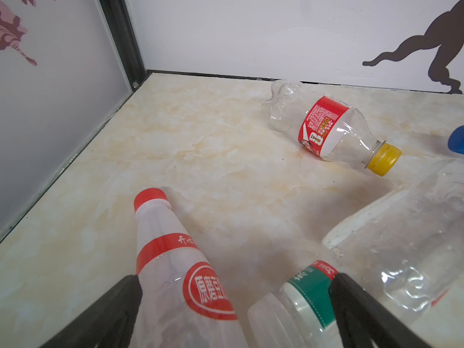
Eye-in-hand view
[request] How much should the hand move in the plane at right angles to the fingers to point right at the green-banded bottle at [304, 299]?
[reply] Right: 4.0 centimetres; down: 2.0 centimetres.
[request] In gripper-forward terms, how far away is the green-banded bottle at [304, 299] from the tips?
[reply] 0.7 centimetres.
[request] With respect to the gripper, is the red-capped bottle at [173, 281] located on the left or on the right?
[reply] Left.
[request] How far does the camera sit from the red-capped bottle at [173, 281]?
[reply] 11.6 centimetres.
